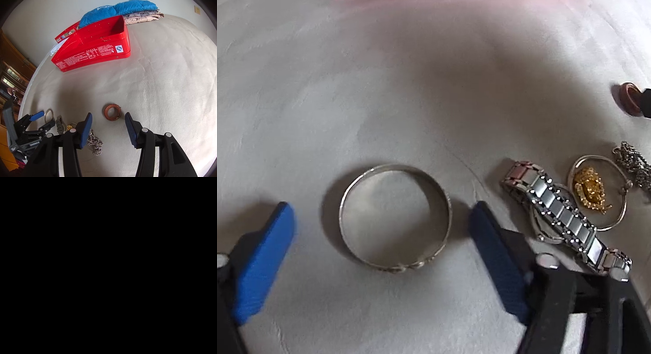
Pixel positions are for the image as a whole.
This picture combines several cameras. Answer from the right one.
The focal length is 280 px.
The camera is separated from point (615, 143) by 15.8 centimeters.
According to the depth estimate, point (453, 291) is 11.3 centimeters from the camera.
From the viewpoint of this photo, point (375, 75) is 14.4 centimeters away.
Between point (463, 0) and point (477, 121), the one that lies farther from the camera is point (463, 0).
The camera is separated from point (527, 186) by 12.6 centimeters.
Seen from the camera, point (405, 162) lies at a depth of 13.0 centimeters.
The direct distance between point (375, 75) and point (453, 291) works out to 11.8 centimeters.
